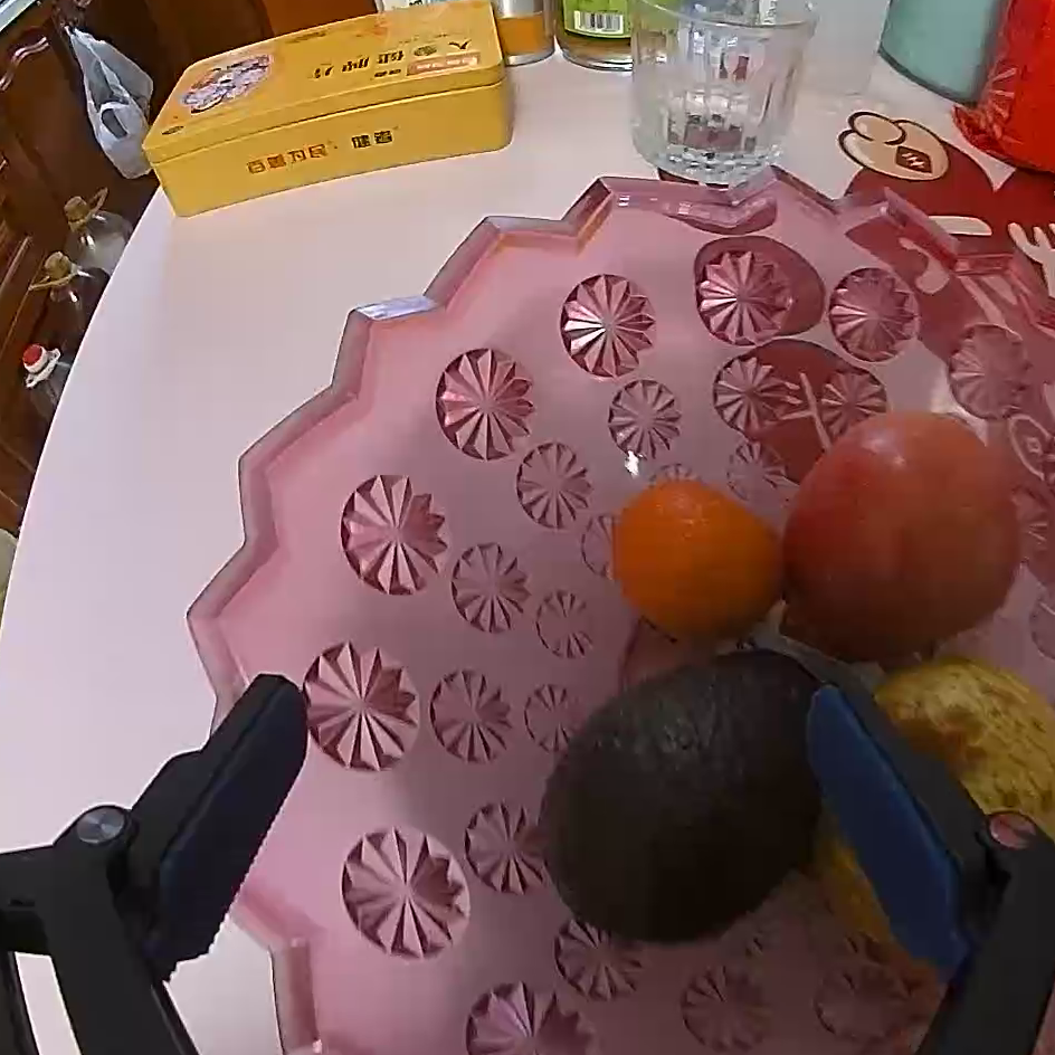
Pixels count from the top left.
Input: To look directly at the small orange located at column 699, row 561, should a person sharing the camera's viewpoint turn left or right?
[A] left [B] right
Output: [B] right
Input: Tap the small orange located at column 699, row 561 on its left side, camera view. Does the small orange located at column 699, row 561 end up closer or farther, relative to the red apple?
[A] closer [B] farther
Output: [A] closer
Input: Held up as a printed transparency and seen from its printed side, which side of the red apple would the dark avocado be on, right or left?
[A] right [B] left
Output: [B] left
